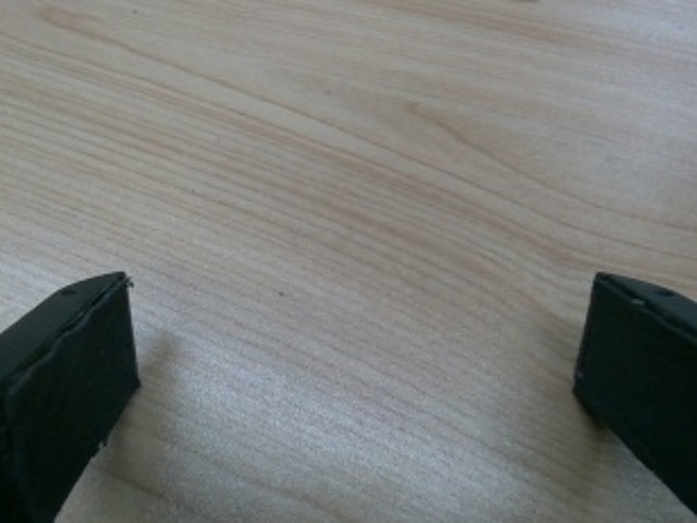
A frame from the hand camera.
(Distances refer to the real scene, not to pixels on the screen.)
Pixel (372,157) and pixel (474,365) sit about 6 cm from each other.
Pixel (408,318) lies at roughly 11 cm from the camera.
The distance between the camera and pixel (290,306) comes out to 10 cm.
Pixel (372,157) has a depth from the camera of 12 cm.
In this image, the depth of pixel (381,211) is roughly 12 cm.
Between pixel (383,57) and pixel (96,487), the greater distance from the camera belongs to pixel (383,57).
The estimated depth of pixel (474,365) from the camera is 10 cm.
